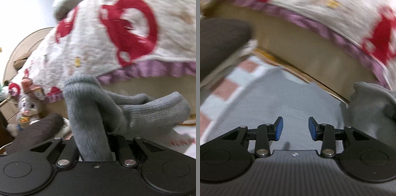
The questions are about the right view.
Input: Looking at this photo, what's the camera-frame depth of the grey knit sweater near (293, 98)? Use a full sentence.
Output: The distance between the camera and the grey knit sweater near (293, 98) comes out to 33.0 cm.
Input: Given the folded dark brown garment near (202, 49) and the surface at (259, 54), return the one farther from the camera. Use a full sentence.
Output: Measured from the camera, the farther of the folded dark brown garment near (202, 49) and the surface at (259, 54) is the surface at (259, 54).
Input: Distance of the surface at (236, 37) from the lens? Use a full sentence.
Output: The estimated depth of the surface at (236, 37) from the camera is 24.0 cm.
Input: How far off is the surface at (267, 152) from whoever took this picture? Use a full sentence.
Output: From the look of it, the surface at (267, 152) is 6.3 cm from the camera.
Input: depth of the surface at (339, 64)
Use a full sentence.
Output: The surface at (339, 64) has a depth from the camera of 42.0 cm.
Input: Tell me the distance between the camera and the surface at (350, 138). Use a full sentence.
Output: The surface at (350, 138) lies at roughly 7.6 cm from the camera.
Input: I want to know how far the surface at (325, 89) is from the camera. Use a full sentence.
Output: The distance from the camera to the surface at (325, 89) is 48.5 cm.
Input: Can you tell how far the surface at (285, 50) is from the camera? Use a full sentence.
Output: The surface at (285, 50) is at a depth of 43.7 cm.
